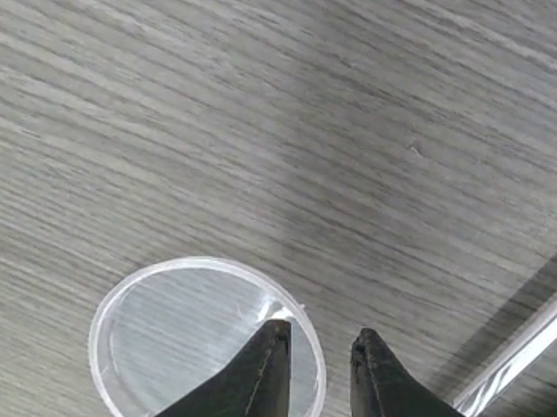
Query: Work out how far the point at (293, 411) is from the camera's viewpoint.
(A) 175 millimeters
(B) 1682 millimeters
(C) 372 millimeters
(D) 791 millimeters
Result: (A)
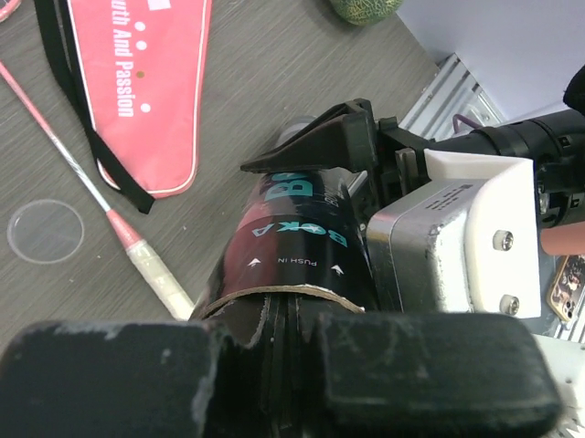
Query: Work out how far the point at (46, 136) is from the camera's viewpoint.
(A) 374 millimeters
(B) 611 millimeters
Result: (A)
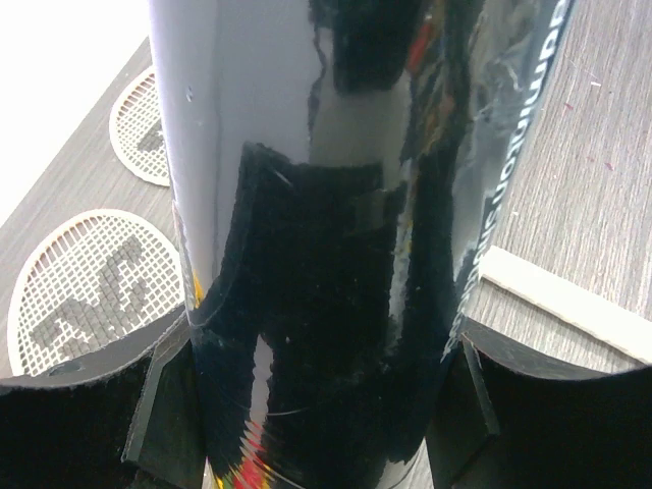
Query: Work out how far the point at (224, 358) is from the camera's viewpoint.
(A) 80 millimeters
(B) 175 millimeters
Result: (A)
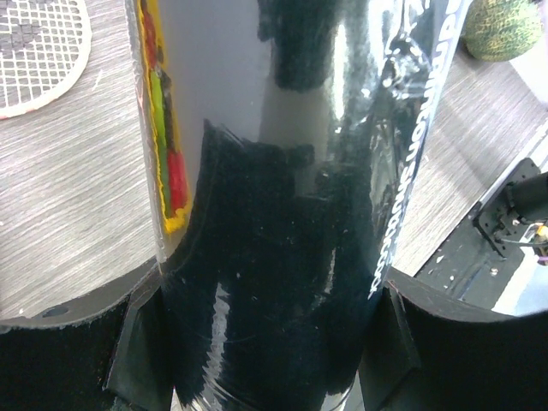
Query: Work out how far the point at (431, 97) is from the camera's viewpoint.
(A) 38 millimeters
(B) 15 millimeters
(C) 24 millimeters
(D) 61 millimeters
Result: (D)
